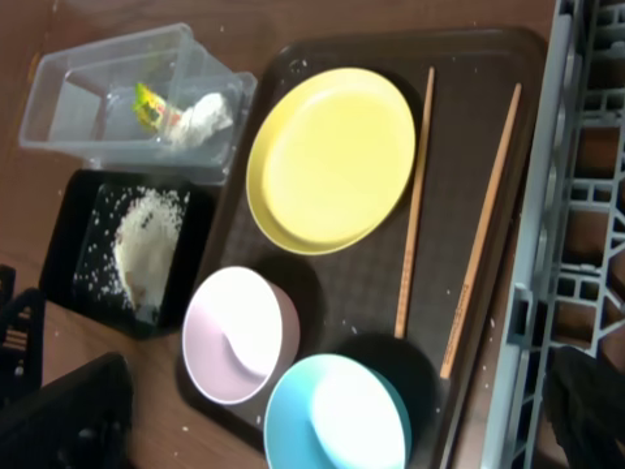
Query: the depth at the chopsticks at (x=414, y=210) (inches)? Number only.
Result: 13.9
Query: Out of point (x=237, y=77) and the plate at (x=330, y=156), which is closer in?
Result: plate at (x=330, y=156)
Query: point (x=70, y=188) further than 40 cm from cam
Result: yep
